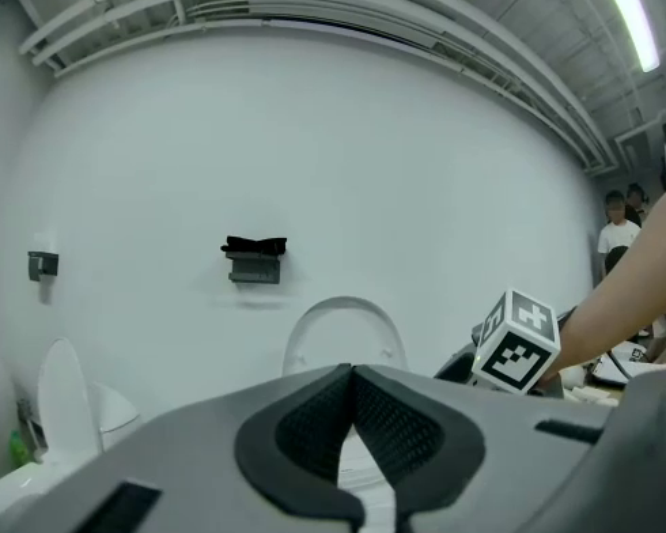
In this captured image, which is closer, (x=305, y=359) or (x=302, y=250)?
(x=305, y=359)

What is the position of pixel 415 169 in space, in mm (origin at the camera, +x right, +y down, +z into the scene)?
(390, -471, 881)

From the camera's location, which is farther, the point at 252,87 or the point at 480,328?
the point at 252,87

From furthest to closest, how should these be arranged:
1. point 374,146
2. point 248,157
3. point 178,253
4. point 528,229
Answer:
1. point 528,229
2. point 374,146
3. point 248,157
4. point 178,253

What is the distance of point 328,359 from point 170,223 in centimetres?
77.1

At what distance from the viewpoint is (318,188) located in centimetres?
79.4

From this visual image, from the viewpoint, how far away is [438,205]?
873 mm

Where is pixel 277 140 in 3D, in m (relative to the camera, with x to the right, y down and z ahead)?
(-0.244, -0.542, 0.795)

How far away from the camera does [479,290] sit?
0.853m

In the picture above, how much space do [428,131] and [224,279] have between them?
1234mm

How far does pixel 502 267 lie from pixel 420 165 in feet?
2.291

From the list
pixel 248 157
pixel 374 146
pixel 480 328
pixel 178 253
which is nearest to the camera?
pixel 480 328

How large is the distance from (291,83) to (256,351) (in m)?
1.261

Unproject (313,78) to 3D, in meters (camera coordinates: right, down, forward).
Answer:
(-0.124, -1.014, 0.873)

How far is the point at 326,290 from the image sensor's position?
2.458 feet

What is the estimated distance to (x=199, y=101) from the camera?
0.763 meters

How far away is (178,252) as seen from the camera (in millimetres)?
684

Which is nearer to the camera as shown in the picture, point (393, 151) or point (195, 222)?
point (195, 222)

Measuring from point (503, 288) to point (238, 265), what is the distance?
1263 millimetres

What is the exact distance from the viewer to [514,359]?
0.141 m

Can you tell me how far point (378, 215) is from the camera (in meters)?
0.818

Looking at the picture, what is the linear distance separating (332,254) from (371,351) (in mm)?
374

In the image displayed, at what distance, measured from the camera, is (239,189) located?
747 mm
